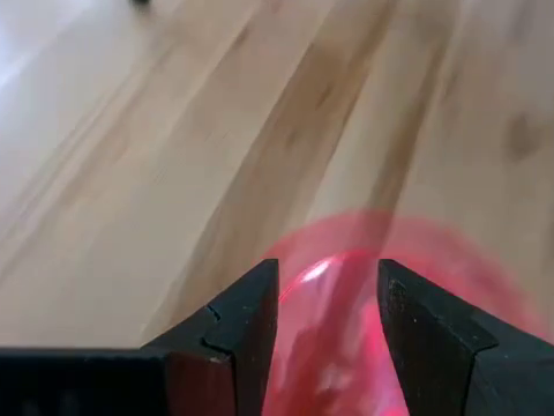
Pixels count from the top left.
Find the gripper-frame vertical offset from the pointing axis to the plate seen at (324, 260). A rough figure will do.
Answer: down: 4cm
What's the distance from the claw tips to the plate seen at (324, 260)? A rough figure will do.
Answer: 9cm
